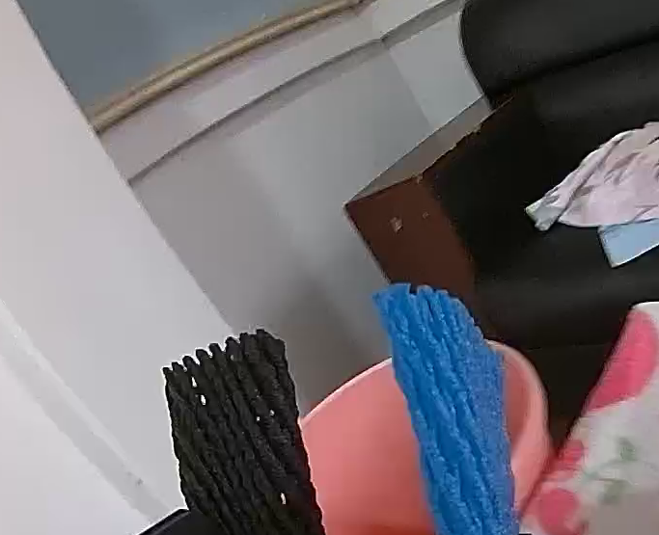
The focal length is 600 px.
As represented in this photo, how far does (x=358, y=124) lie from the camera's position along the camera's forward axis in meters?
1.588

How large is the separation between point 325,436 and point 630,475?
258mm

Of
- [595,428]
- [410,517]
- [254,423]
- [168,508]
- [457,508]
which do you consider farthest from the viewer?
[168,508]

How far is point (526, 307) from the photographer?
865mm

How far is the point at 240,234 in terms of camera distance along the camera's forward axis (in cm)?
133.8

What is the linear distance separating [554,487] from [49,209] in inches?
32.48

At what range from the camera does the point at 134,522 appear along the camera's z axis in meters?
0.943

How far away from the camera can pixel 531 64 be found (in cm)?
122.3

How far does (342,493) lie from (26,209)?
668 millimetres

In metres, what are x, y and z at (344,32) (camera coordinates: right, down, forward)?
(0.010, -0.660, 1.579)

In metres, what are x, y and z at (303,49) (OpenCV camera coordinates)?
(-0.093, -0.568, 1.483)

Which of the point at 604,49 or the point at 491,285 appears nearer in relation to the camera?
the point at 491,285

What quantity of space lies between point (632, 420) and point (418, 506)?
0.776 feet

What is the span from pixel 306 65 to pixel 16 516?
3.909 ft

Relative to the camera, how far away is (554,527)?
259 mm

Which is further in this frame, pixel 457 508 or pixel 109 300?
pixel 109 300

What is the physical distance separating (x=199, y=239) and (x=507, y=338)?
2.258 feet

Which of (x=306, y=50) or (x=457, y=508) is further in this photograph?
(x=306, y=50)

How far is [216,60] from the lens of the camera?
128.8 centimetres

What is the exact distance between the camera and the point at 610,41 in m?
1.092

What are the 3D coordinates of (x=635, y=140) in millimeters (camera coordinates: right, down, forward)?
(504, -242, 914)

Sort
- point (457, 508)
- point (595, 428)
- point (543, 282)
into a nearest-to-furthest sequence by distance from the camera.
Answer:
1. point (457, 508)
2. point (595, 428)
3. point (543, 282)

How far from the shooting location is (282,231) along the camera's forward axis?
1404mm
